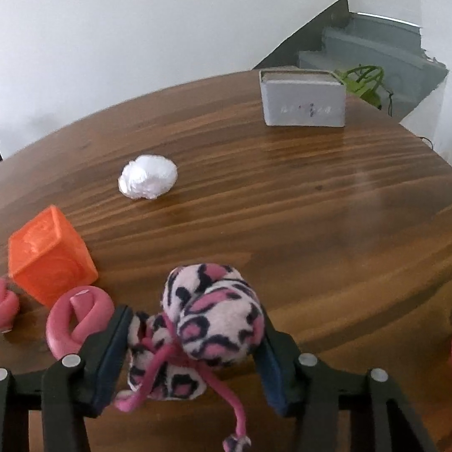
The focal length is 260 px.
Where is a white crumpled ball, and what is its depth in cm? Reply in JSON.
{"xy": [147, 176], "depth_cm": 21.3}
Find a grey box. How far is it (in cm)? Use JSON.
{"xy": [302, 100], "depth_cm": 25.2}
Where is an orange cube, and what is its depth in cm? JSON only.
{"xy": [48, 252], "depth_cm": 15.9}
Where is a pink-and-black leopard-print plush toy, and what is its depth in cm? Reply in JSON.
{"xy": [214, 314], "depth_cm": 8.4}
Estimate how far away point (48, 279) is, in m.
0.170
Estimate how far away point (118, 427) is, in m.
0.121
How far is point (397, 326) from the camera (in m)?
0.115
